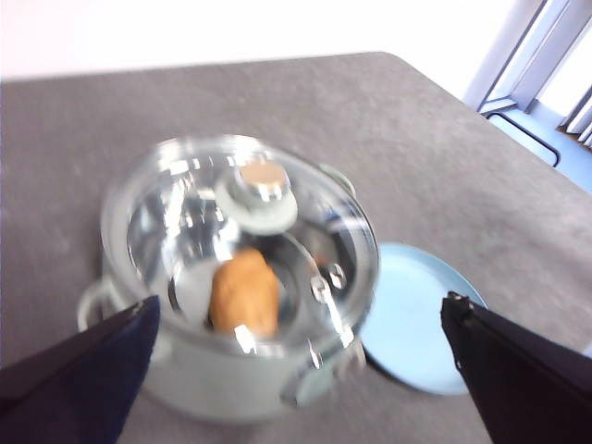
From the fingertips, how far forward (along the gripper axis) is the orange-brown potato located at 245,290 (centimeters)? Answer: ~21.1 centimeters
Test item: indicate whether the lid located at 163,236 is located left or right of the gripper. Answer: Left
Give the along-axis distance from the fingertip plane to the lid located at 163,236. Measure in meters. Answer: ~0.249 meters
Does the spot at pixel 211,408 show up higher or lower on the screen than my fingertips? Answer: Lower
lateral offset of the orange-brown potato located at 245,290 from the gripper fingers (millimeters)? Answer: 51 millimeters left
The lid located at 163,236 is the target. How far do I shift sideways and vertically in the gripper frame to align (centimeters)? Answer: 13.0 centimeters left, 7.8 centimeters down
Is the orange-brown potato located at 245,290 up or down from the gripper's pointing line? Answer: Down
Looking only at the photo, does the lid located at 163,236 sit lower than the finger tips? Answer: No
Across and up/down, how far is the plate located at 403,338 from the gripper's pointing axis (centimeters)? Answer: 11.9 centimeters right, 22.9 centimeters down
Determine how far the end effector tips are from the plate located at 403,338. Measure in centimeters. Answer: ~39.7 centimeters
